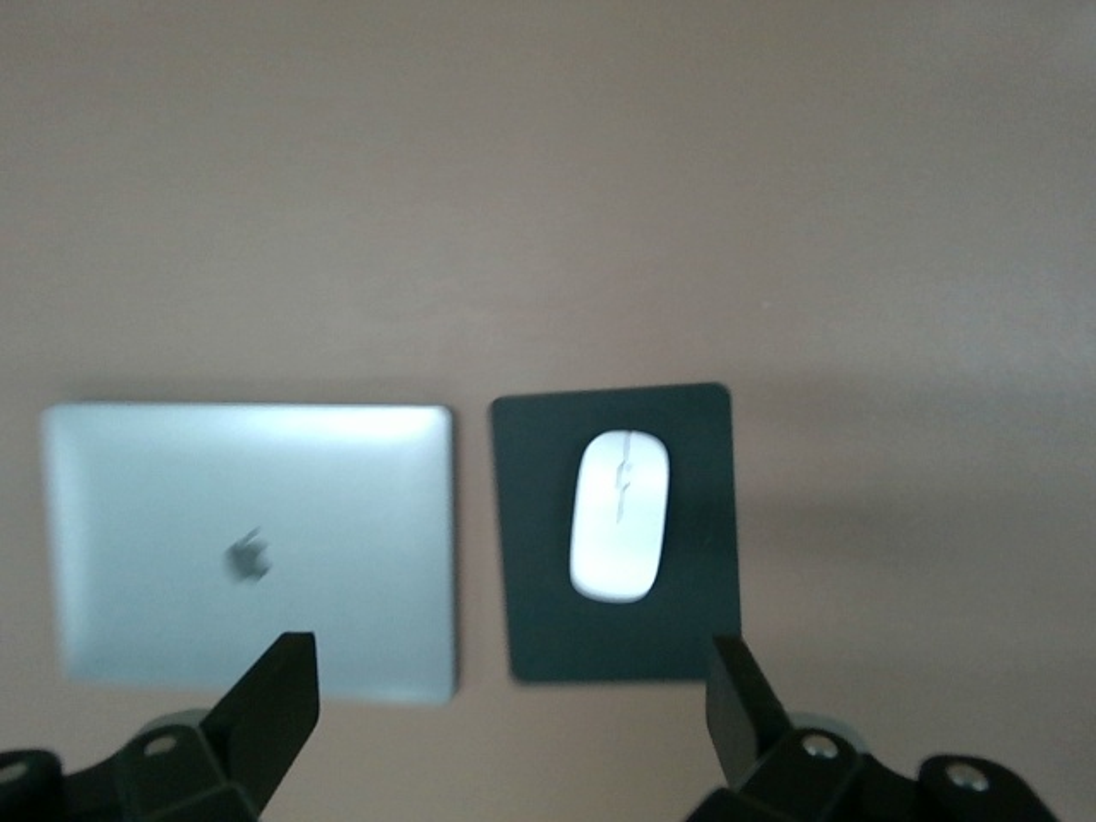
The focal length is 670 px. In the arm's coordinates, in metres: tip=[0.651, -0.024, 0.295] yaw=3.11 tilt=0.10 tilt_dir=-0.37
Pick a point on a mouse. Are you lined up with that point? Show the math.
Mouse: pixel (617, 514)
Spot straight below the gripper: (579, 490)
Error right in the picture ~ 0.025 m
Error up in the picture ~ -0.016 m
Picture right, in the arm's axes = (cos(yaw), sin(yaw)) = (cos(3.11), sin(3.11)) = (-1.000, 0.032)
Picture up, in the arm's axes = (-sin(yaw), cos(yaw)) = (-0.032, -1.000)
Move = error right * picture right + error up * picture up = 0.025 * (-1.000, 0.032) + (-0.016) * (-0.032, -1.000) = (-0.024, 0.017) m
New position = tip + move = (0.651, -0.024) + (-0.024, 0.017) = (0.627, -0.007) m
Distance to move = sqrt((-0.024)**2 + 0.017**2) = 0.029 m
Lined up (within 0.02 m)? 0.029 >= 0.02, so no
